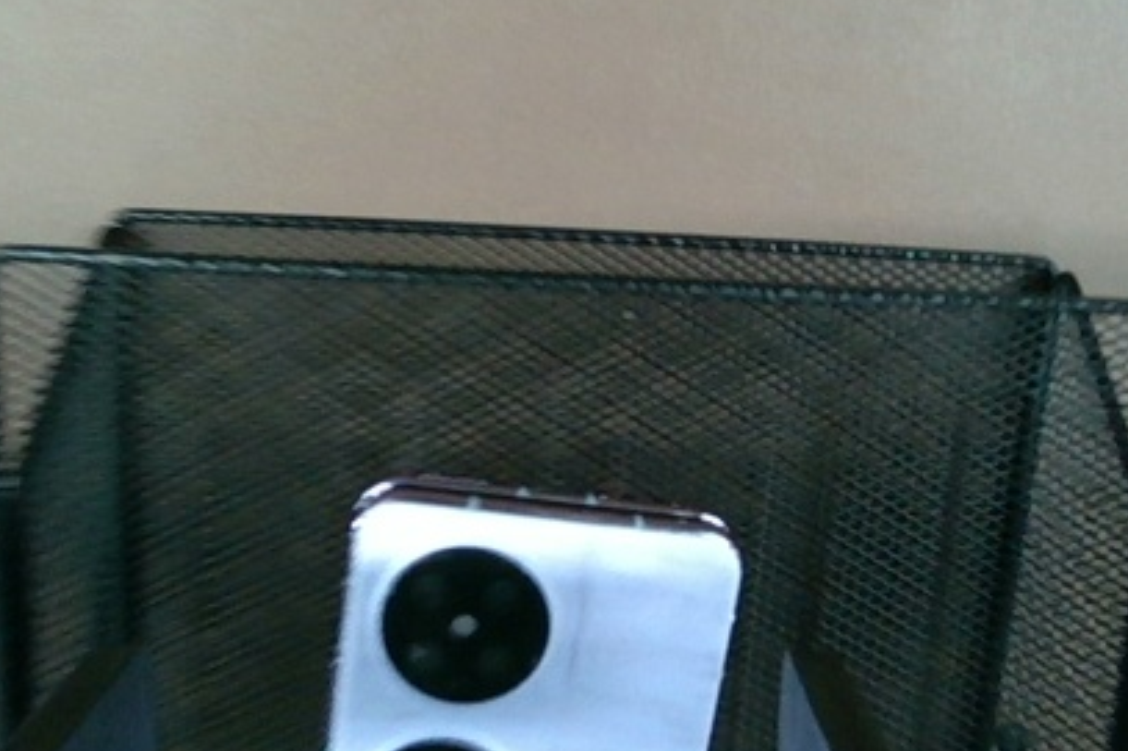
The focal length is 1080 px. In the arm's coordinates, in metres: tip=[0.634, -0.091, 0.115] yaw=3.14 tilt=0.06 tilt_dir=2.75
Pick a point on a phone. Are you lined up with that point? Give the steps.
Phone: at (527, 702)
Spot straight below the gripper: (476, 586)
Offset right in the image: about 0.009 m
Offset up in the image: about -0.025 m
Image right, in the arm's axes = (cos(yaw), sin(yaw)) = (cos(3.14), sin(3.14)) = (-1.000, 0.002)
Image up, in the arm's axes = (-sin(yaw), cos(yaw)) = (-0.002, -1.000)
Move = offset right * image right + offset up * image up = 0.009 * (-1.000, 0.002) + (-0.025) * (-0.002, -1.000) = (-0.009, 0.025) m
New position = tip + move = (0.634, -0.091) + (-0.009, 0.025) = (0.625, -0.066) m
Length of the move = sqrt((-0.009)^2 + 0.025^2) = 0.027 m
Lined up (within 0.02 m)? 0.027 >= 0.02, so no
